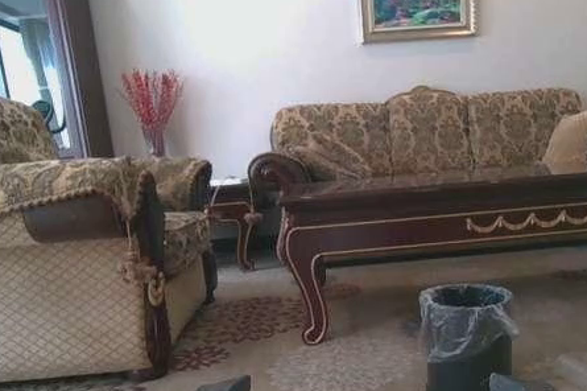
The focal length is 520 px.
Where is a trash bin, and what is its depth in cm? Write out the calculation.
Position in the image: (470, 330)
Endpoints: (426, 349), (511, 345)
Apparent span = √((511 - 426)² + (349 - 345)²) = 85 px
Actual span ≈ 20.3 cm
Depth = focal length · actual span / apparent span = 520 · 20.3 / 85 = 124.2 cm
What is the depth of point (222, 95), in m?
3.53
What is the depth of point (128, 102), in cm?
349.4
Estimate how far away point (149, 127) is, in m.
3.37
